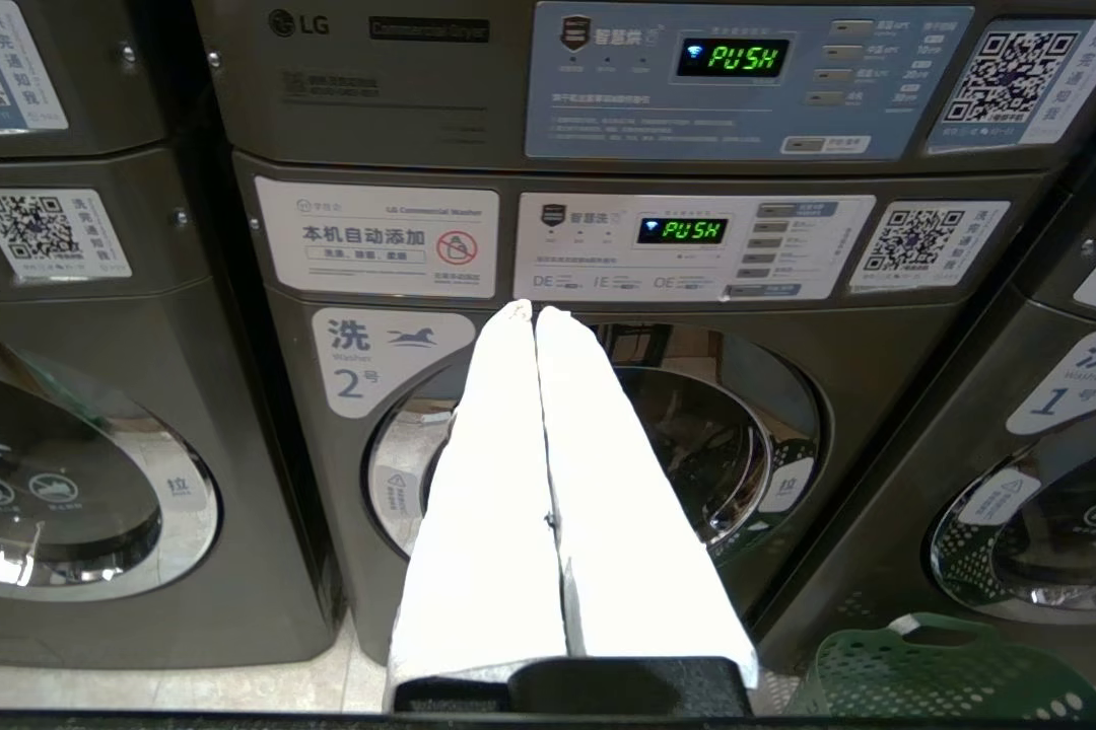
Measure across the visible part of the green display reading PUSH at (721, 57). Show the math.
Physical size ≈ 7.0 cm
Edges: (680, 57), (785, 58)
Size in the image = √((785 − 680)² + (58 − 57)²) = 105 px
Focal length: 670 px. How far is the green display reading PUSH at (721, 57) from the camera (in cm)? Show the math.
Depth = focal length × physical size ÷ size in the image = 670 × 7.0 ÷ 105 = 44.7 cm
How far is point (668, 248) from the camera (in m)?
0.542
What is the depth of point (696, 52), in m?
0.432
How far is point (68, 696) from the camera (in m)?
1.131
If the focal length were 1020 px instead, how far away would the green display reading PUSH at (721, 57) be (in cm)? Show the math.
Depth = focal length × physical size ÷ size in the image = 1020 × 7.0 ÷ 105 = 68.0 cm
